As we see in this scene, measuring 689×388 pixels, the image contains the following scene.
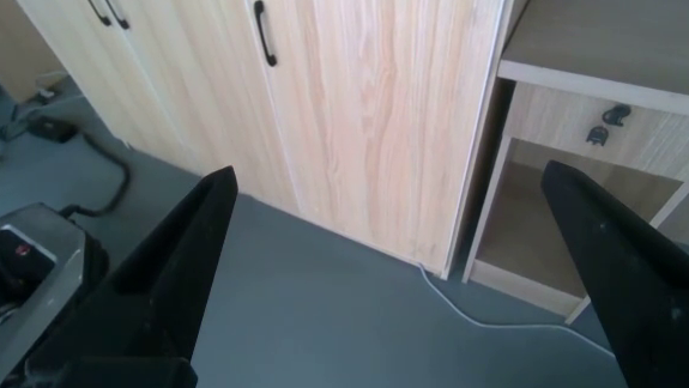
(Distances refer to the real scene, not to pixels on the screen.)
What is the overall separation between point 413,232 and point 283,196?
363 millimetres

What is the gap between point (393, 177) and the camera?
0.798 m

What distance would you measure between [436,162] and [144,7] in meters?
0.651

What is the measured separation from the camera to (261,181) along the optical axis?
1.048 meters

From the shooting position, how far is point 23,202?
4.079 feet

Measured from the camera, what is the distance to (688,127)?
1.631ft

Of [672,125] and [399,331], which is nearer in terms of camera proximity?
[672,125]

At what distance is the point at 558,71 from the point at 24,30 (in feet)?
5.725

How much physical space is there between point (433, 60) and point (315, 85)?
22.9cm

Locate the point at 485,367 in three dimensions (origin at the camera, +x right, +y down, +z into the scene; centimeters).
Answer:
(32.7, 39.7, 89.7)

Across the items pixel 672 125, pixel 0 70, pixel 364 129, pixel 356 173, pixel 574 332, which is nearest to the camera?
pixel 672 125

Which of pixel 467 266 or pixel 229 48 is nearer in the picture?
pixel 229 48

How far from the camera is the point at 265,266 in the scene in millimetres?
1069

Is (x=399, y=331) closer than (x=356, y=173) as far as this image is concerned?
No

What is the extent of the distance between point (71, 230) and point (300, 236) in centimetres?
54.5

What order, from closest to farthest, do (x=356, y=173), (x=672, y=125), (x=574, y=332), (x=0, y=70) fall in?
(x=672, y=125), (x=356, y=173), (x=574, y=332), (x=0, y=70)

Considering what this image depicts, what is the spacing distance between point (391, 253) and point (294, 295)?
272mm

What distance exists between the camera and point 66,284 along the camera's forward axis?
878 millimetres

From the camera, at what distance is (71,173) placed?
1296 mm

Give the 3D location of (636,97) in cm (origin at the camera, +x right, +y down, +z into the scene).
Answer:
(37.0, -12.2, 48.7)

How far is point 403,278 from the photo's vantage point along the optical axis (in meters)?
1.023

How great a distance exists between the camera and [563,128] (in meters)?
0.571

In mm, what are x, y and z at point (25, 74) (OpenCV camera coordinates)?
(-1182, -443, 1485)
